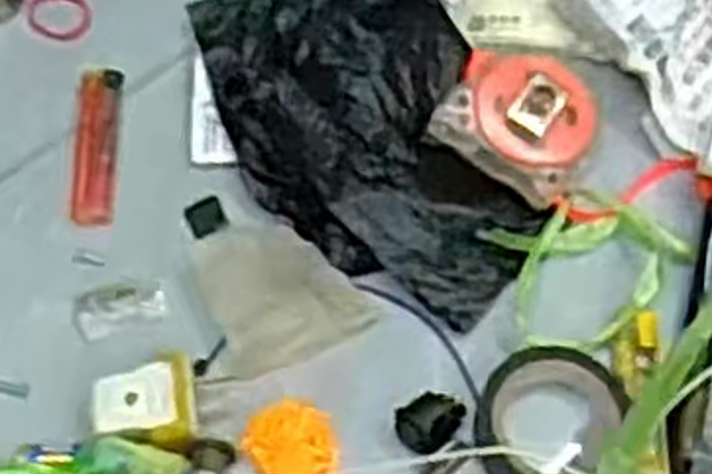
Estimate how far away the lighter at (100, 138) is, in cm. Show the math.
Endpoints: (101, 68), (90, 226)
Real size ≈ 7.8 cm
Size in the image = √((101 − 90)² + (226 − 68)²) = 158 px
Focal length ≈ 1290 px
Distance = focal length × real size ÷ size in the image = 1290 × 7.8 ÷ 158 = 63.7 cm
